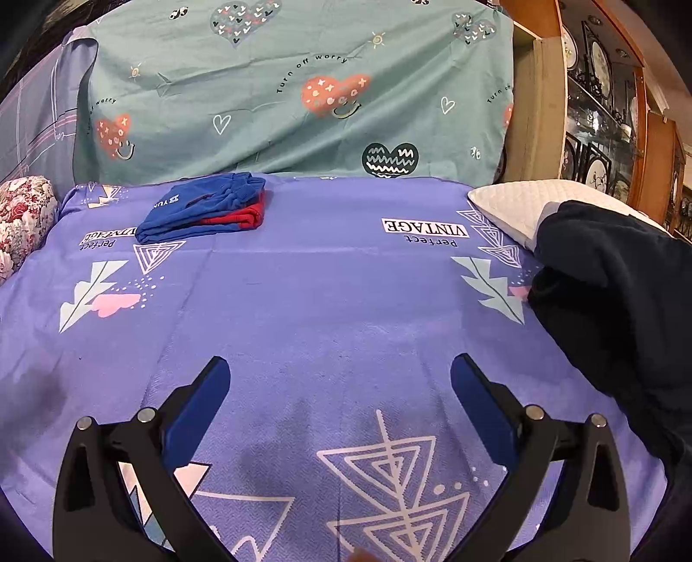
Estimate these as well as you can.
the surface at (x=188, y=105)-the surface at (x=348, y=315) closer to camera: The surface at (x=348, y=315)
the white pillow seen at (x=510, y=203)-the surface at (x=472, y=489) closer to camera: The surface at (x=472, y=489)
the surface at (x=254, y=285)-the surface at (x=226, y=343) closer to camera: The surface at (x=226, y=343)
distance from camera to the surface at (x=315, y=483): 0.135 m
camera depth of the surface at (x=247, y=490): 0.123 m
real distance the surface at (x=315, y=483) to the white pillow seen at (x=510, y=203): 0.571 m
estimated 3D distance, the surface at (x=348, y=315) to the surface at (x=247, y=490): 0.195 m
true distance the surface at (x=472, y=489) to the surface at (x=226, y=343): 0.241 m
